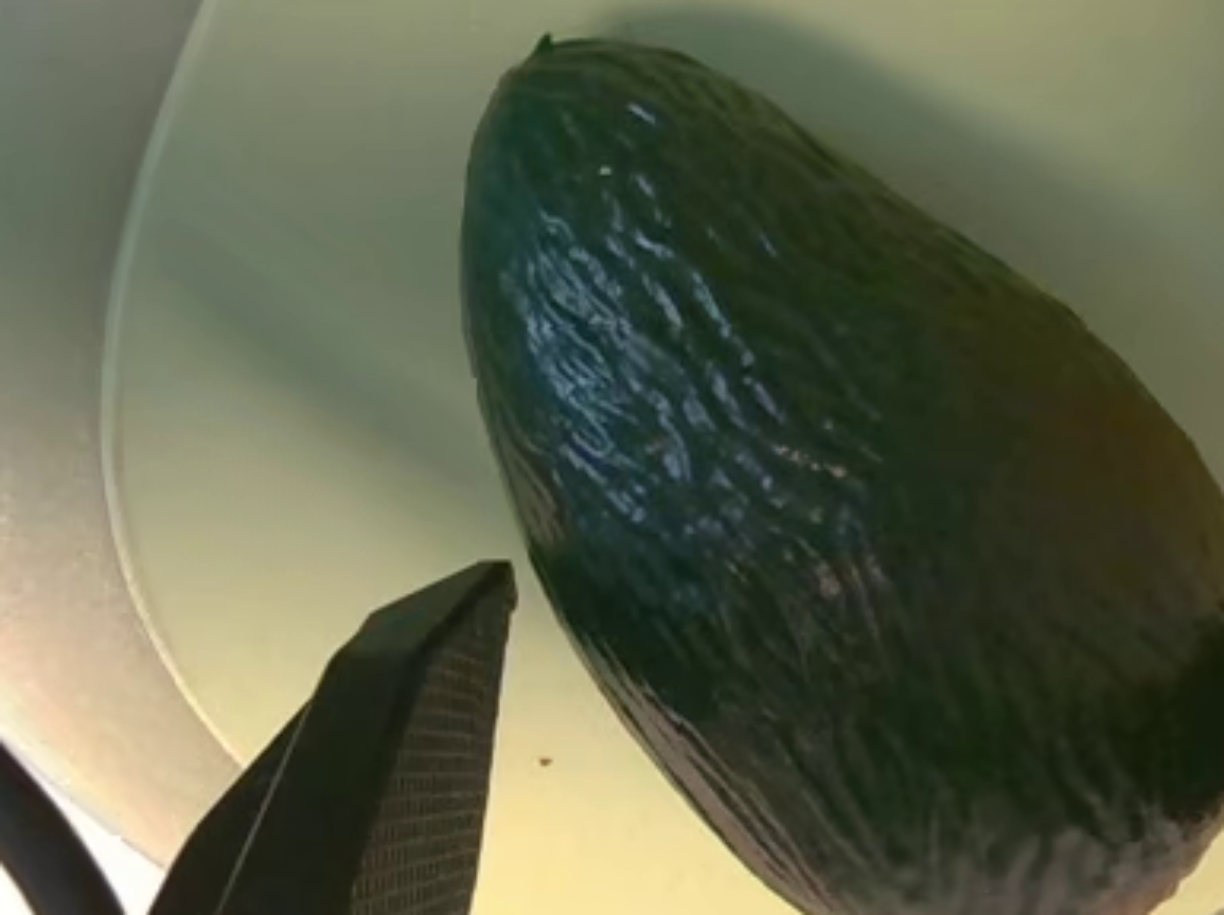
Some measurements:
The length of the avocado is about 9.3 cm.
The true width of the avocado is 5.5 cm.
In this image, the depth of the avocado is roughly 10.0 cm.
